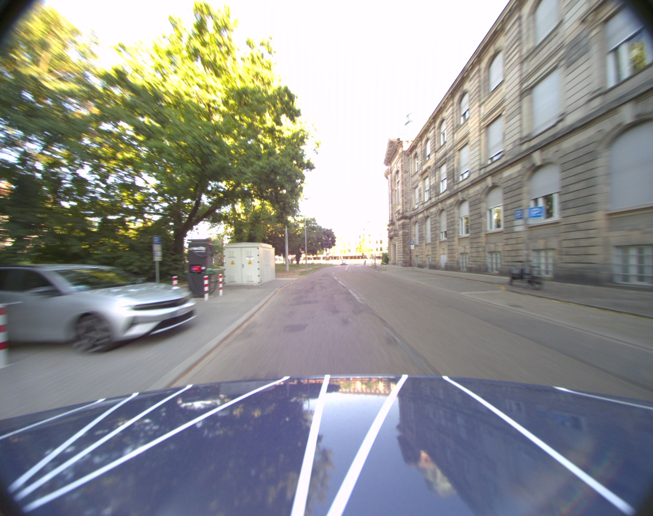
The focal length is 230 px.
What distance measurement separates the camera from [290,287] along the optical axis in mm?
13531

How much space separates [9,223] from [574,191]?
2024cm

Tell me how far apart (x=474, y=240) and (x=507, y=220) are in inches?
132

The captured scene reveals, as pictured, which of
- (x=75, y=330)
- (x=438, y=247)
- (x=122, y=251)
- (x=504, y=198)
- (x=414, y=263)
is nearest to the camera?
(x=75, y=330)

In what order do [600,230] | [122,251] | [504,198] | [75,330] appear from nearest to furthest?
[75,330]
[600,230]
[122,251]
[504,198]

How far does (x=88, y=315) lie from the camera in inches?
144

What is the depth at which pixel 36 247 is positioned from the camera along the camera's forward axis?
6883 millimetres

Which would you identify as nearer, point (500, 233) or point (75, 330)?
point (75, 330)

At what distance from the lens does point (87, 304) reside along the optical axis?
3785 millimetres

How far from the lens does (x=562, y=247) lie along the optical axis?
34.5 ft

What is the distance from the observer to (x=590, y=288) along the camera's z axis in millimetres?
9242

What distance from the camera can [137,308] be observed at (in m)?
3.99

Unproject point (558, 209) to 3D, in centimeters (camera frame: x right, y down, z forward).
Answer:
(1121, -246, 1111)

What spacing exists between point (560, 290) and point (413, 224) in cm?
2116

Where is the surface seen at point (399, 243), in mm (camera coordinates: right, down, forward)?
(10149, -2390, 32508)

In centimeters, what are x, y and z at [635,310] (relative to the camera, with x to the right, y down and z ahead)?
(836, 136, 623)

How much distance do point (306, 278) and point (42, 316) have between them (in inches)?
624

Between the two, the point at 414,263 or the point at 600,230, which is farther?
the point at 414,263

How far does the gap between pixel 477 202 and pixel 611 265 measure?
8795 mm

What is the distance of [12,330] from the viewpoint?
3.63 metres

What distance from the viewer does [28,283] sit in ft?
12.7

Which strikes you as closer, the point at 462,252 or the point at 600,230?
the point at 600,230

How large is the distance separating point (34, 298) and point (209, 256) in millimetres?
5670
